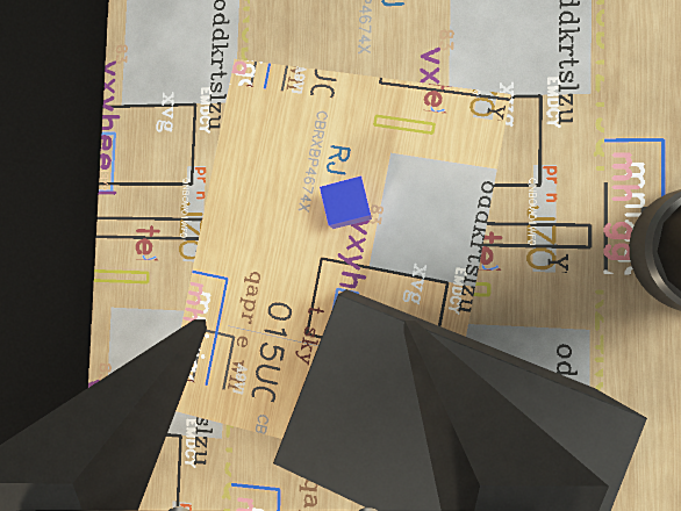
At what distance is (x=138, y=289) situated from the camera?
0.33 meters

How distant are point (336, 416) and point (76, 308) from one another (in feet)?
2.10

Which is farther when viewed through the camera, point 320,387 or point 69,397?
point 69,397

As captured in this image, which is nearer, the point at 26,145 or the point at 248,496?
the point at 248,496

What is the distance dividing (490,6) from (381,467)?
0.34 m

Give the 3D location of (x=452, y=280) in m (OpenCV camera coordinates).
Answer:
(0.086, 0.019, 0.301)

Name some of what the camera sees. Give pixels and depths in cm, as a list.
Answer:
- box [380, 423]: 24.6 cm
- block [345, 202]: 28.4 cm

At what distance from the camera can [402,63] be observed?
1.018ft

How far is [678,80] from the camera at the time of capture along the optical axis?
0.29 m

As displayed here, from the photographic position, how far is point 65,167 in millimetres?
655

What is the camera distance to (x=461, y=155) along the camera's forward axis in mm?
303

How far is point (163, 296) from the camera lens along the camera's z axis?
32.6 cm

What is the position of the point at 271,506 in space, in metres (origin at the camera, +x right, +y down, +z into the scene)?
(-0.055, 0.199, 0.311)

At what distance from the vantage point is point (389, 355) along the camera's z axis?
247 mm

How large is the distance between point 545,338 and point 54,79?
30.82 inches

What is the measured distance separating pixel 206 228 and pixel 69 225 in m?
0.49

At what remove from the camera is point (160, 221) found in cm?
32.9

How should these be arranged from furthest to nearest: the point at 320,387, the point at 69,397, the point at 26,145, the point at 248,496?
the point at 69,397
the point at 26,145
the point at 248,496
the point at 320,387
